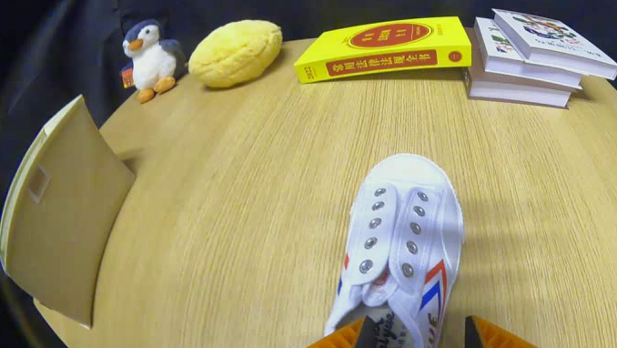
What's the depth of the white canvas shoe at <402, 245> in this frame? A rough figure will do.

About 16 cm

How far back from the lens is the point at <501, 299>? A rough figure will do.

About 17 cm

Need depth of the yellow book at <384, 49> from the camera. A rough figure will do.

About 38 cm

Let me know the depth of the wooden table at <237, 227>. A rough figure will do.

About 30 cm

Identify the one closer to the camera: the point at <402, 126> or the point at <352, 67>.

The point at <402, 126>

Of the point at <460, 52> and the point at <286, 241>, which one is farther from the camera?

The point at <460, 52>

